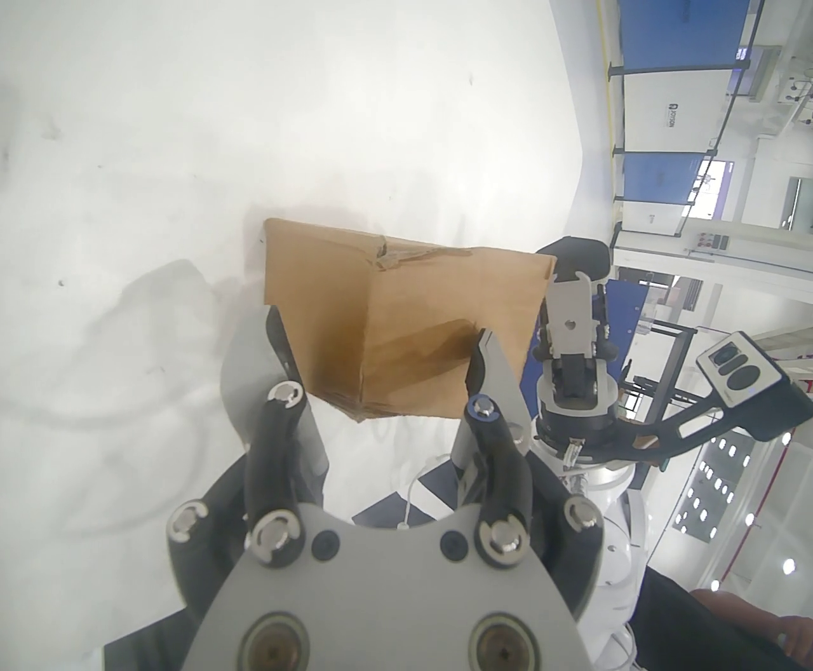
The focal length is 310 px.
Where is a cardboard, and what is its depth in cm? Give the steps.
Location: (382, 320)
Opposite edges: (386, 415), (410, 241)
Size in pixels = √((410 − 386)² + (415 − 241)²) = 176 px
Physical size ≈ 7.2 cm
Depth = focal length × physical size ÷ size in pixels = 310 × 7.2 ÷ 176 = 12.7 cm
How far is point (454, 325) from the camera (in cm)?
13.2
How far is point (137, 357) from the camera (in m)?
0.125
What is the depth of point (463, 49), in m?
0.230
